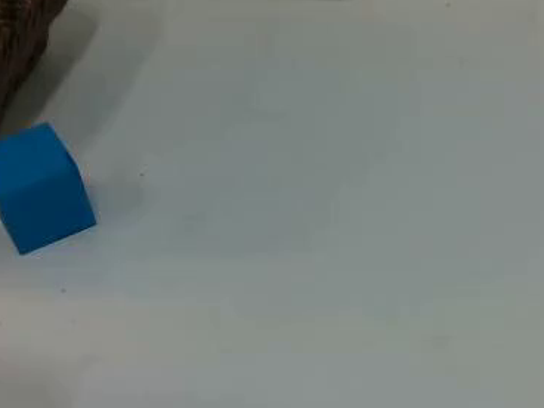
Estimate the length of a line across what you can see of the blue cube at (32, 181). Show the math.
Actual size ~ 6.6 cm
Edges: (14, 136), (57, 240)
Size in pixels = sqrt((57 - 14)**2 + (240 - 136)**2) = 113 px
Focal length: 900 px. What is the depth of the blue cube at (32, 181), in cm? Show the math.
Distance = focal length * actual size / size in pixels = 900 * 6.6 / 113 = 52.6 cm
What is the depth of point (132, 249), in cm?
54.9
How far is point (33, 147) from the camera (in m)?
0.539
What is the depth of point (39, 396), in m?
0.480
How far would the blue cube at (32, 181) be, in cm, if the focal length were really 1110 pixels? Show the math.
Distance = focal length * actual size / size in pixels = 1110 * 6.6 / 113 = 64.8 cm
